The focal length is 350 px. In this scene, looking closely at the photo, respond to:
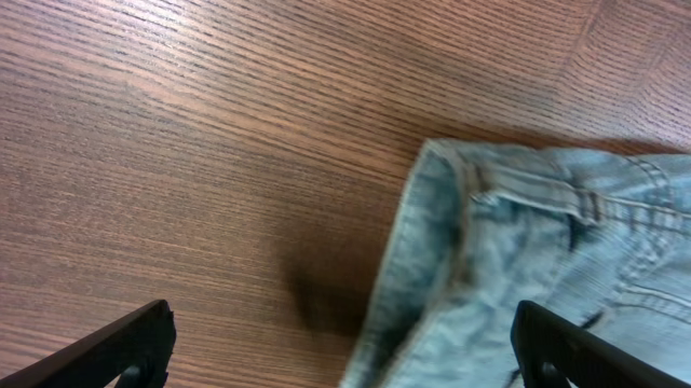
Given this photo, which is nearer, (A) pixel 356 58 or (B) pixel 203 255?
(A) pixel 356 58

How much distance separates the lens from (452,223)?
0.152 m

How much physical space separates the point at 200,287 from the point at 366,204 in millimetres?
88

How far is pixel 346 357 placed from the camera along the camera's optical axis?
18.8 centimetres

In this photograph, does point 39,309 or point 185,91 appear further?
point 39,309

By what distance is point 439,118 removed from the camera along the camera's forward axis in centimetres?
14.7

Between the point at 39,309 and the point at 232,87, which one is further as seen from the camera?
the point at 39,309

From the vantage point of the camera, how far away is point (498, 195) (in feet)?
0.449

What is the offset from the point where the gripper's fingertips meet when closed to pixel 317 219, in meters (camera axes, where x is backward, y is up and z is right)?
(-0.063, 0.022, -0.012)

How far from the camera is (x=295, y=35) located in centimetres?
13.2

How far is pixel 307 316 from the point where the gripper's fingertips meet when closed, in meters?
0.088

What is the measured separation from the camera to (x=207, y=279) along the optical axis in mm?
165

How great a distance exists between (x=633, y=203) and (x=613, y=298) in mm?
55

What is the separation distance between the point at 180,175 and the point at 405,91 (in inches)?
3.92

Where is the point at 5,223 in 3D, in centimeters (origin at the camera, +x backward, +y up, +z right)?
(-14.8, -1.2, -14.5)

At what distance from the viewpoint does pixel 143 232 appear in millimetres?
154

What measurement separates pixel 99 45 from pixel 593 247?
0.219m

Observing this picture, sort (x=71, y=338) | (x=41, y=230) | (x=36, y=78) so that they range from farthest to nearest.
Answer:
(x=71, y=338)
(x=41, y=230)
(x=36, y=78)

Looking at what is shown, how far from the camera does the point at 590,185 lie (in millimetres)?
148

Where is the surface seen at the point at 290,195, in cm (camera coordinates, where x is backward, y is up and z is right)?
(-15.4, -0.1, -2.5)

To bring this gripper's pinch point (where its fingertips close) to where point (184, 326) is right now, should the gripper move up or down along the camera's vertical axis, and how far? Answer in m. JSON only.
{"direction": "down", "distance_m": 0.032}

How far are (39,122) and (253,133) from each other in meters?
0.082

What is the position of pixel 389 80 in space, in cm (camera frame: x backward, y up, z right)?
(-14.0, 4.6, 1.7)

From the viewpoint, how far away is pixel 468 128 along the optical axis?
0.491ft

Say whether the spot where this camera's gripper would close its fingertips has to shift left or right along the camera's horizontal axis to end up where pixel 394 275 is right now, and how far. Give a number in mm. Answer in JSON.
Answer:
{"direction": "right", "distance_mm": 24}

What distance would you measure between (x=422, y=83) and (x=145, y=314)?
123mm

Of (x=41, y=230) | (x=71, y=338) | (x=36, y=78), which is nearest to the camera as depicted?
(x=36, y=78)
